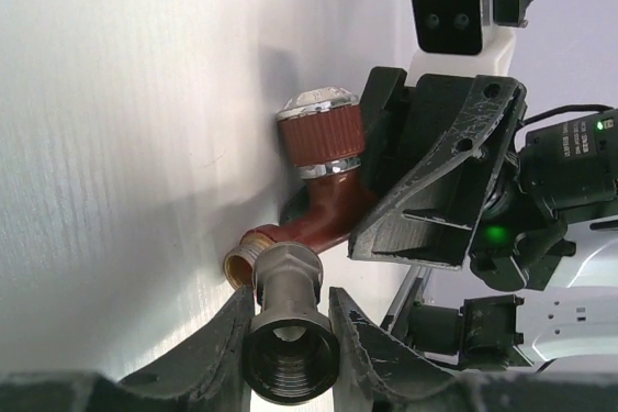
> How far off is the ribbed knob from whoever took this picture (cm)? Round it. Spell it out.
Nineteen centimetres
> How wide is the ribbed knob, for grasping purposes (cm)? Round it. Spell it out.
Four centimetres
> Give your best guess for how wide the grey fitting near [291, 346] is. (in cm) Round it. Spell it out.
Two centimetres
